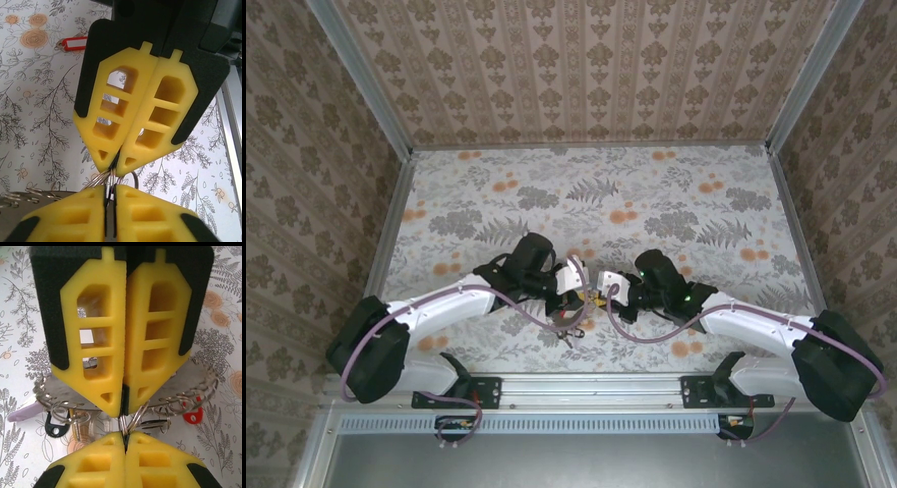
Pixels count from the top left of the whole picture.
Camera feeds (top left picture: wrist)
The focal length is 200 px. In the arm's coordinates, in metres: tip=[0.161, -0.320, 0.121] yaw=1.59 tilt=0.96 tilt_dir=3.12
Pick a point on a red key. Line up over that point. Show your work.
Red key: pixel (72, 45)
Where the gripper would land: (104, 211)
Offset right in the image ≈ -0.045 m
Offset up in the image ≈ 0.211 m
Image right, in the arm's axes = (cos(yaw), sin(yaw)) = (cos(1.59), sin(1.59)) = (-0.019, 1.000)
Image up, in the arm's axes = (-sin(yaw), cos(yaw)) = (-1.000, -0.019)
Move = offset right × image right + offset up × image up = -0.045 × (-0.019, 1.000) + 0.211 × (-1.000, -0.019) = (-0.210, -0.049) m
Target = tip + move = (0.161, -0.320) + (-0.210, -0.049) = (-0.049, -0.369) m
Distance to move = √((-0.210)² + (-0.049)²) = 0.216 m
Already lined up (within 0.02 m)? 0.216 ≥ 0.02, so no
